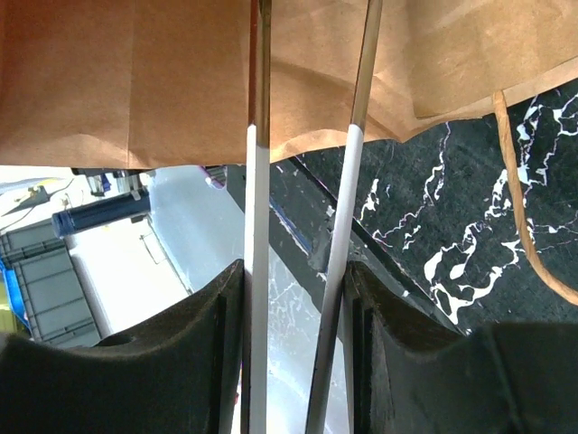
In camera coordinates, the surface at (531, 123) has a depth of 17.2cm.
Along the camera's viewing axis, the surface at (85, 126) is 18.0cm out.
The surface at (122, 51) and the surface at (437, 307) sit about 23.5cm from each other.
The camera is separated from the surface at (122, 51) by 17.8cm.
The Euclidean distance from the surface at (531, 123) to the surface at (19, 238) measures 301.7cm.
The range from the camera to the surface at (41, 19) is 17.2cm.
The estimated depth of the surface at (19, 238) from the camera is 258.2cm.
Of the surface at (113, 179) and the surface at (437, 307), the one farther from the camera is the surface at (113, 179).
